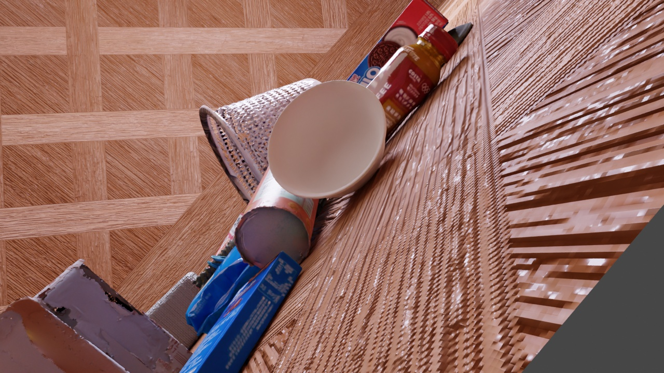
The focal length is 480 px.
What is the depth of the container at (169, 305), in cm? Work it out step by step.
Opposite edges: (151, 319), (196, 274)
Real size ≈ 10.2 cm
Size in the image = sqrt((196 - 151)^2 + (319 - 274)^2) = 64 px
Depth = focal length * real size / size in the image = 480 * 10.2 / 64 = 76.5 cm
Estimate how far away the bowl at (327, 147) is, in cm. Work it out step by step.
Opposite edges: (268, 141), (385, 141)
Real size ≈ 11.2 cm
Size in the image = 385 - 268 = 117 px
Depth = focal length * real size / size in the image = 480 * 11.2 / 117 = 45.9 cm
